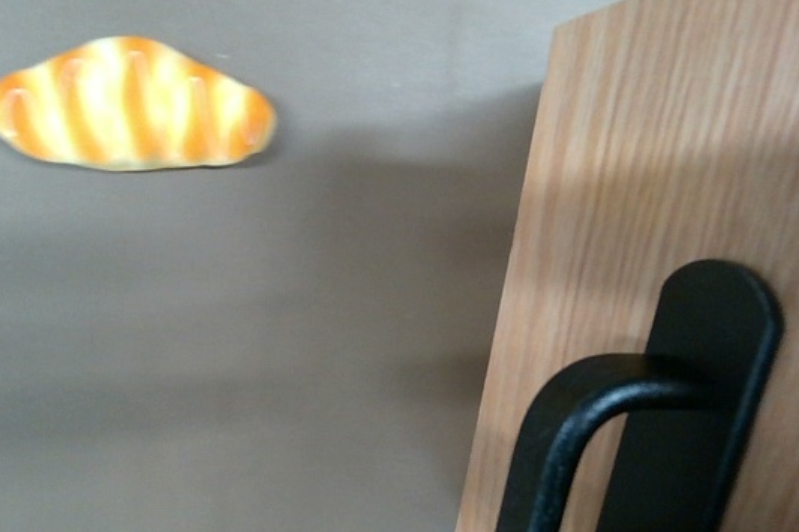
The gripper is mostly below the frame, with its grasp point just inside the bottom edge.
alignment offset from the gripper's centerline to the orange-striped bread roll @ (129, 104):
left by 10.4 centimeters, up by 13.9 centimeters
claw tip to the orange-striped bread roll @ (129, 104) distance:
22.2 centimeters
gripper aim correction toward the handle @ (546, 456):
right by 4.7 centimeters, up by 3.4 centimeters
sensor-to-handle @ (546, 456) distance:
11.8 centimeters
